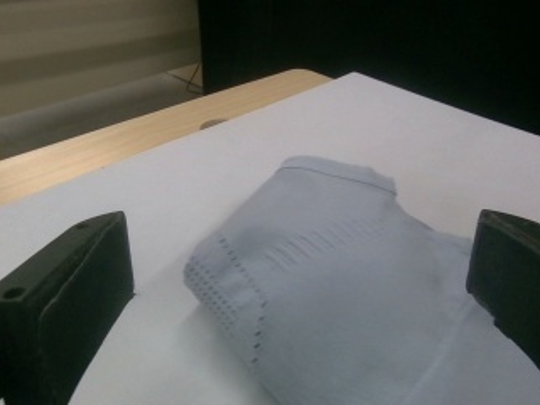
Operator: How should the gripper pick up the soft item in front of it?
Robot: Pinch a raised fold or edge gently and lift slowly so the fabric doesn't slip or snag.
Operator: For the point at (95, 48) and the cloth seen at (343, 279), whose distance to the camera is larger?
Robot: point at (95, 48)
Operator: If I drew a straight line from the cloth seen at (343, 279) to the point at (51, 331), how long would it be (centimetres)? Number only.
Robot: 13.1
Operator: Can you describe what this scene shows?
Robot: A pale blue-grey piece of fabric with rows of small perforations and a stitched edge lies on a white surface between two dark gripper fingers. A light wooden edge shows behind the white surface, and the background is partly black and partly beige.
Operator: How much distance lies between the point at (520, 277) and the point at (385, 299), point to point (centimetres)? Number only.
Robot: 9.8
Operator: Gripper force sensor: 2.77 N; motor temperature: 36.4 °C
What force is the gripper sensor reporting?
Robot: 2.77 N
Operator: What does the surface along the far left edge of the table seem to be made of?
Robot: Light-coloured wood
